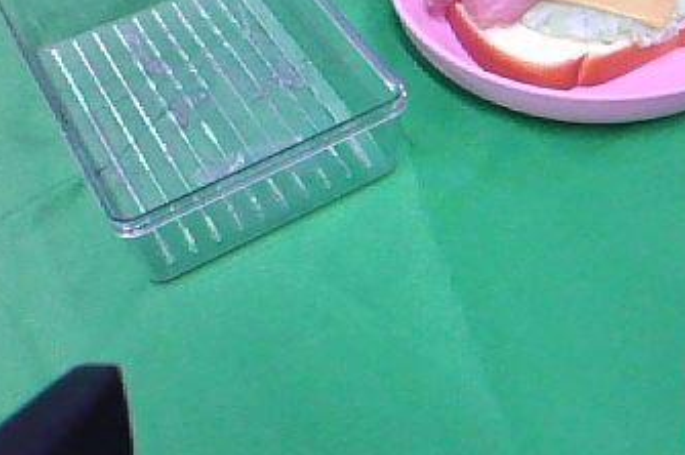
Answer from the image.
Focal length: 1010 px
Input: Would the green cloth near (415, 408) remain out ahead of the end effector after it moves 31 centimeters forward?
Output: Nope.
